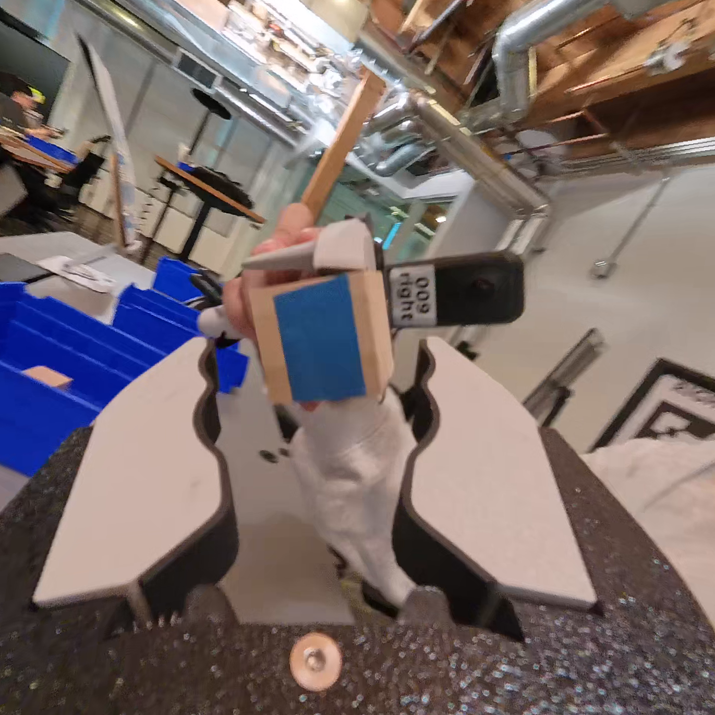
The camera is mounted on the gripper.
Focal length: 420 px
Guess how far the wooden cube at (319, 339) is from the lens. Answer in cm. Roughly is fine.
13 centimeters.

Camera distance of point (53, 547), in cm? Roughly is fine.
6 centimeters.

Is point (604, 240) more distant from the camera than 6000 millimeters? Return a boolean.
False

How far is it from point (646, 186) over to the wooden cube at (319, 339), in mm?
4081 millimeters.

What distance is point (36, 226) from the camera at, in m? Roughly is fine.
3.78 meters.

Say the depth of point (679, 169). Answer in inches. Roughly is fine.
128 inches.

